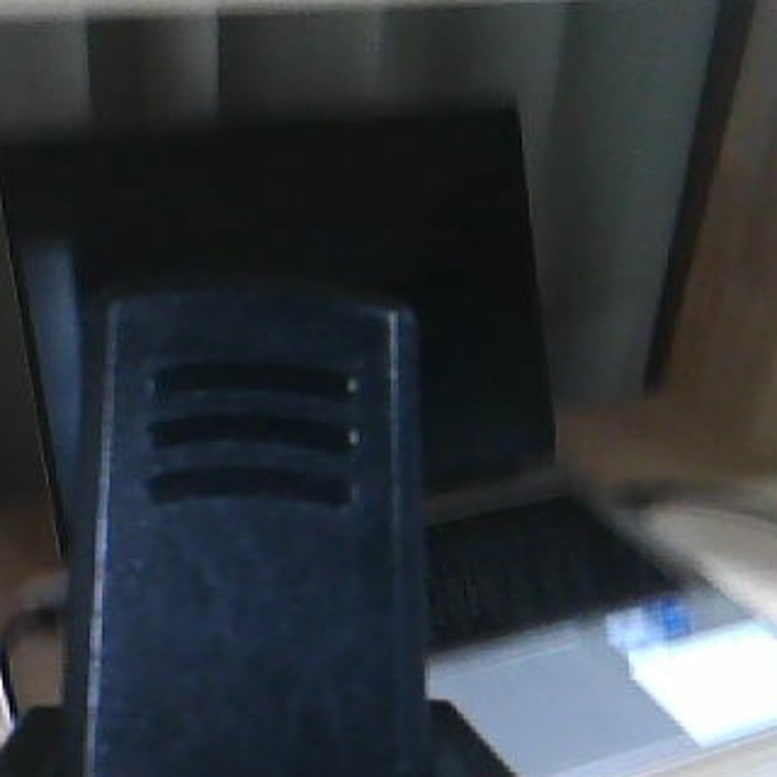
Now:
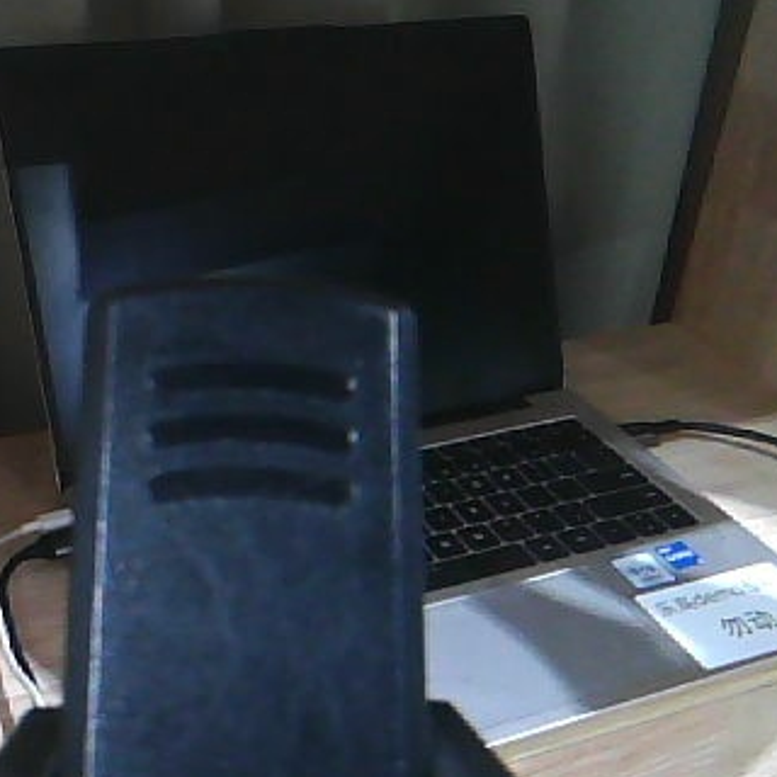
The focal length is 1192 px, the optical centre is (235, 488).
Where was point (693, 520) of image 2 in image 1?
[683, 589]
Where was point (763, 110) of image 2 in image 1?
[743, 189]
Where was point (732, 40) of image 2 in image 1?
[711, 122]
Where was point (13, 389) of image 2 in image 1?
[15, 461]
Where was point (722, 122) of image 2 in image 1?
[704, 201]
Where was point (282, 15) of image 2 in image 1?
[276, 102]
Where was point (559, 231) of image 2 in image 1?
[550, 306]
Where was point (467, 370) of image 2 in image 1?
[459, 440]
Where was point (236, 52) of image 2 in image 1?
[232, 137]
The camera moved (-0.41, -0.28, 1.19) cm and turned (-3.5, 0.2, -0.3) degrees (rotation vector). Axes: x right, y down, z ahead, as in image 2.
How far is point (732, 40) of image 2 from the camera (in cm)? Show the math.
In image 1: (711, 122)
Lens distortion: small
With the camera's turn undone = (711, 122) rotated by (3.5, -0.2, 0.3) degrees = (718, 44)
Shift in x = 718 - 732 = -14 px
Pixels from centre = 718 - 235 = 483 px
Depth = (focal length × move right - pixels from centre × move ahead) / shift = (1192 × (-0.41) - 483 × 1.19) / (-14) = (-488.72 - 574.77) / (-14) = -1063.49 / (-14) = 76.0 cm
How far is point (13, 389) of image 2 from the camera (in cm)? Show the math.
In image 1: (15, 461)
Lens distortion: small
With the camera's turn undone = (15, 461) rotated by (3.5, -0.2, 0.3) degrees = (10, 387)
Shift in x = 10 - 13 = -3 px, too small to triangulate
Estimated depth ≈ 74.8 cm
